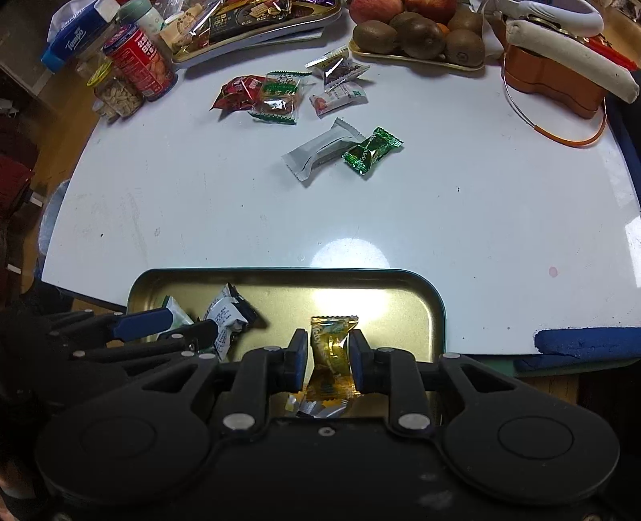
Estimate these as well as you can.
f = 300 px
In this picture, how far from the camera is point x=123, y=106, in mm? A rough figure will do. Tell me briefly. I'd estimate 405 mm.
Of point x=136, y=258 and point x=409, y=294, which one is farther from the camera? Tell me briefly. Farther: point x=136, y=258
Depth to point x=94, y=353, please. Report lengths in mm. A rough figure will do. Tell me briefly. 107 mm from the camera.
Tell me if point x=307, y=255 is nearer to the camera than 200 mm. no
In three-dimensional space, how far apart are point x=307, y=255 and point x=94, y=353, in mm? A rough figure will do. Tell me briefly. Close to 201 mm.
What is the distance between the camera and point x=203, y=305, in mm? A rough figure will do. Tell me briefly. Somewhere near 281 mm.
How distant is point x=123, y=106 from point x=136, y=258, in mm? A rough figure will do. Tell me briefly. They're about 330 mm apart.
